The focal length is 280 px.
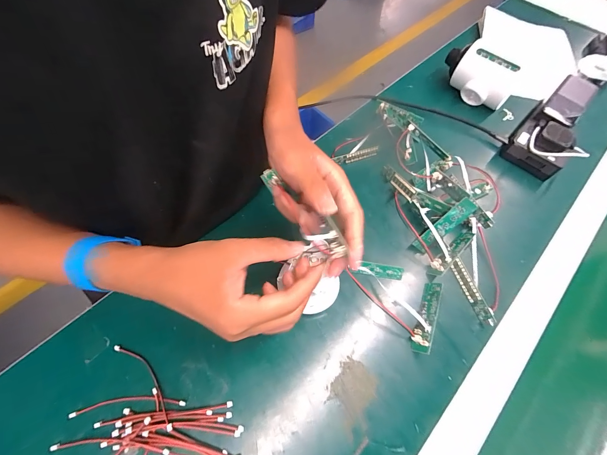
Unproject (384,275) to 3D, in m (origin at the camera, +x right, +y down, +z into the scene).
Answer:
(0.100, 0.060, 0.347)

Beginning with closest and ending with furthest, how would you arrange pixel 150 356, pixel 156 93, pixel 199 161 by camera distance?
1. pixel 156 93
2. pixel 199 161
3. pixel 150 356

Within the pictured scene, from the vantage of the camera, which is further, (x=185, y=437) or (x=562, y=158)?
(x=562, y=158)

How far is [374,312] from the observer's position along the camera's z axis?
1.070 feet

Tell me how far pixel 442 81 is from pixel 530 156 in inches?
8.70

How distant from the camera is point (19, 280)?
3.803 ft

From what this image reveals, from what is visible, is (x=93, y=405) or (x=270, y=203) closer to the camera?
(x=93, y=405)

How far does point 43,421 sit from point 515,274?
1.779ft

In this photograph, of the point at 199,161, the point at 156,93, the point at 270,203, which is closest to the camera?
the point at 156,93

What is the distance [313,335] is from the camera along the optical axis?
12.34 inches

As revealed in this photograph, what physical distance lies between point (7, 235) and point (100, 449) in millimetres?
217

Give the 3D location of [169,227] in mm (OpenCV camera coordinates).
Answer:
(-135, 0, 281)

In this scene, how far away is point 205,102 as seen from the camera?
0.227 metres

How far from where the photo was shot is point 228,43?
8.26 inches

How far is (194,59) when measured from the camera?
200 millimetres

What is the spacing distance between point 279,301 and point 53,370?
27.3 cm

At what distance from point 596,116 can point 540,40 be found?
0.190 m

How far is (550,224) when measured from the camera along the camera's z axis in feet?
1.266

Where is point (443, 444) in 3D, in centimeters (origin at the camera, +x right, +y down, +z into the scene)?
(13.7, 21.2, 27.3)

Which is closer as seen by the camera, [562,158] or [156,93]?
[156,93]

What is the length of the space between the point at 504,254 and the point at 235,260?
1.184ft

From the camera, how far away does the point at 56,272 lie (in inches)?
11.30

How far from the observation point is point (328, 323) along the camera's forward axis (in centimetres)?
31.9
